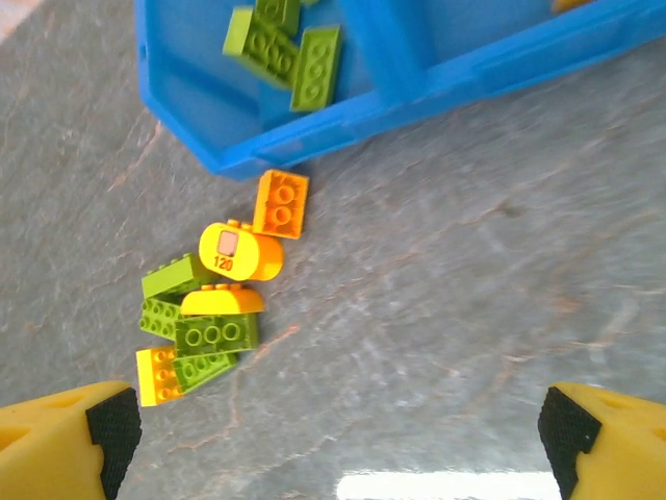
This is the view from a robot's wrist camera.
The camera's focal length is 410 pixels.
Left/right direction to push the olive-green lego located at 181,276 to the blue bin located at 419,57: right.
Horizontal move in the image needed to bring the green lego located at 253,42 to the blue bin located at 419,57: right.
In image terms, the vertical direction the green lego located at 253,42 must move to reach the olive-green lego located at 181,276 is down.
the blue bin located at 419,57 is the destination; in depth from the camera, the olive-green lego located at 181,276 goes closer
